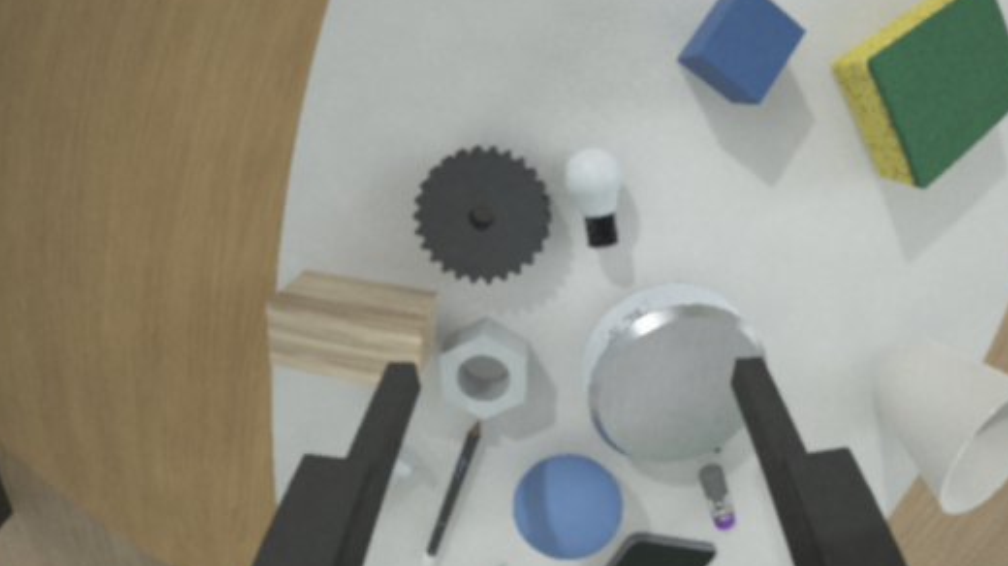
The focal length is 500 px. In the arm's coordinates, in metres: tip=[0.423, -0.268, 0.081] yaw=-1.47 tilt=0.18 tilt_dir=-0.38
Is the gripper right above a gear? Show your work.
Gear: pixel (473, 237)
Where the gripper would land: (560, 286)
Gap right in the picture ≈ -0.035 m
Gap up in the picture ≈ 0.028 m
Picture right, in the arm's axes = (cos(yaw), sin(yaw)) = (cos(-1.47), sin(-1.47)) = (0.101, -0.995)
Picture up, in the arm's axes = (-sin(yaw), cos(yaw)) = (0.995, 0.101)
Move = gap right × picture right + gap up × picture up = -0.035 × (0.101, -0.995) + 0.028 × (0.995, 0.101) = (0.024, 0.038) m
Target = tip + move = (0.423, -0.268) + (0.024, 0.038) = (0.447, -0.230) m
Length of the move = √(0.024² + 0.038²) = 0.045 m
Lined up (within 0.02 m)? 0.045 ≥ 0.02, so no
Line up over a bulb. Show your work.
Bulb: pixel (596, 194)
Where the gripper would land: (560, 286)
Gap right in the picture ≈ 0.014 m
Gap up in the picture ≈ 0.046 m
Picture right, in the arm's axes = (cos(yaw), sin(yaw)) = (cos(-1.47), sin(-1.47)) = (0.101, -0.995)
Picture up, in the arm's axes = (-sin(yaw), cos(yaw)) = (0.995, 0.101)
Move = gap right × picture right + gap up × picture up = 0.014 × (0.101, -0.995) + 0.046 × (0.995, 0.101) = (0.047, -0.009) m
Target = tip + move = (0.423, -0.268) + (0.047, -0.009) = (0.470, -0.277) m
Length of the move = √(0.047² + (-0.009)²) = 0.048 m
Lined up before the move (within 0.02 m)? 0.048 ≥ 0.02, so no
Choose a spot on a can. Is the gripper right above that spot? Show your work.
Can: pixel (667, 373)
Where the gripper would land: (560, 286)
Gap right in the picture ≈ 0.043 m
Gap up in the picture ≈ -0.030 m
Picture right, in the arm's axes = (cos(yaw), sin(yaw)) = (cos(-1.47), sin(-1.47)) = (0.101, -0.995)
Picture up, in the arm's axes = (-sin(yaw), cos(yaw)) = (0.995, 0.101)
Move = gap right × picture right + gap up × picture up = 0.043 × (0.101, -0.995) + (-0.030) × (0.995, 0.101) = (-0.026, -0.046) m
Target = tip + move = (0.423, -0.268) + (-0.026, -0.046) = (0.397, -0.314) m
Length of the move = √((-0.026)² + (-0.046)²) = 0.053 m
Lined up (within 0.02 m)? 0.053 ≥ 0.02, so no
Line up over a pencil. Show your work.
Pencil: pixel (452, 493)
Where the gripper would land: (560, 286)
Gap right in the picture ≈ -0.063 m
Gap up in the picture ≈ -0.120 m
Picture right, in the arm's axes = (cos(yaw), sin(yaw)) = (cos(-1.47), sin(-1.47)) = (0.101, -0.995)
Picture up, in the arm's axes = (-sin(yaw), cos(yaw)) = (0.995, 0.101)
Move = gap right × picture right + gap up × picture up = -0.063 × (0.101, -0.995) + (-0.120) × (0.995, 0.101) = (-0.126, 0.051) m
Target = tip + move = (0.423, -0.268) + (-0.126, 0.051) = (0.297, -0.217) m
Length of the move = √((-0.126)² + 0.051²) = 0.136 m
Lined up before the move (within 0.02 m)? 0.136 ≥ 0.02, so no
